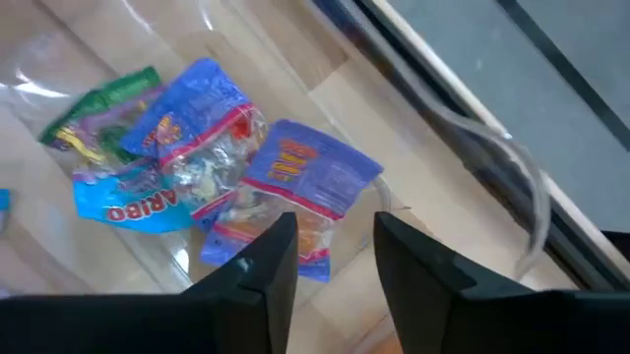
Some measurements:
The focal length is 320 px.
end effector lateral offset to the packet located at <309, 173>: 1.3 centimetres to the left
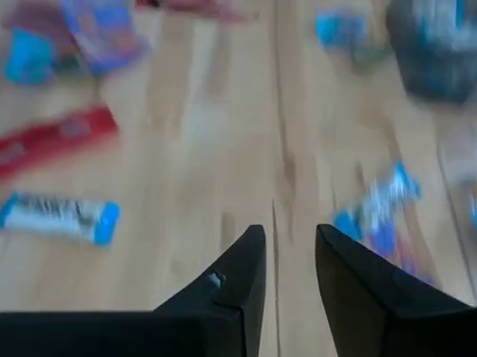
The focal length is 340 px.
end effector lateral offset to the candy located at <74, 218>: 16.2 centimetres to the left
